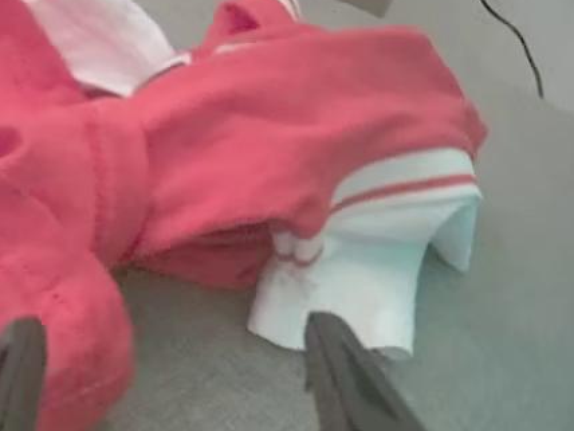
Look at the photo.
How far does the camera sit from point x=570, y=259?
36.6 cm.
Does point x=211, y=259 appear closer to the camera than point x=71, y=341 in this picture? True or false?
False.
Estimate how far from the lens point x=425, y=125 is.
23.5 cm.
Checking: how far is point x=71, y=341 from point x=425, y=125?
14.8 cm.
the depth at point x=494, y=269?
32.5 cm.
